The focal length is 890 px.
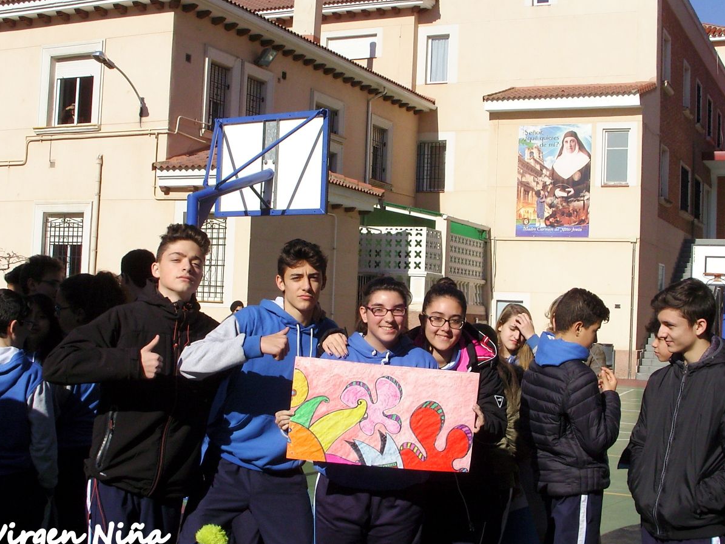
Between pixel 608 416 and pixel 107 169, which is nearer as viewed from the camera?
pixel 608 416

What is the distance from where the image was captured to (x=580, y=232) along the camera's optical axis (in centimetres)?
2677

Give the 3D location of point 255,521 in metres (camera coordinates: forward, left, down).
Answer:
(4.24, 0.51, 1.19)

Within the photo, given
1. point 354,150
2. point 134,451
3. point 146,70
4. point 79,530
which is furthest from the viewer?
point 354,150

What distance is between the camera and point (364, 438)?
12.9 feet

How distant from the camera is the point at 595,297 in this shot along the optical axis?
4.65 meters

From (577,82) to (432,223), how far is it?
292 inches

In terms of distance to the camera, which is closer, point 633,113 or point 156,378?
point 156,378

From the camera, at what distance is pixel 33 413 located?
14.7 feet

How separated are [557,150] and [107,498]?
24.6 meters

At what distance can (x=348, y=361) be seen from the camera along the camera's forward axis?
3.97m

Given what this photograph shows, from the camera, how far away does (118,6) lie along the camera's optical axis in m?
19.5

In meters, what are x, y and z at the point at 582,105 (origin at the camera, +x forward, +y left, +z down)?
(26.37, -6.58, -4.96)

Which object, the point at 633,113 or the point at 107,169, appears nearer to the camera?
the point at 107,169

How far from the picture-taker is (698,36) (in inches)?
1332

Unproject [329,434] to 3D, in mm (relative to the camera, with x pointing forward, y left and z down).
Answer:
(3934, 145, 722)

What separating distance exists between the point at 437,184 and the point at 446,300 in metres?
25.4

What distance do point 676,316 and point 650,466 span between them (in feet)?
2.31

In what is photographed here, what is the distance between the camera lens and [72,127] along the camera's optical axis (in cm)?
2017

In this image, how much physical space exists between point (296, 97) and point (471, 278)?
302 inches

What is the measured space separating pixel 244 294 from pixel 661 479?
1500 cm

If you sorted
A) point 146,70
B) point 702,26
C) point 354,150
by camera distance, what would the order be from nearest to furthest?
point 146,70 → point 354,150 → point 702,26

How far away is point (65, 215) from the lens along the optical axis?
66.7 ft
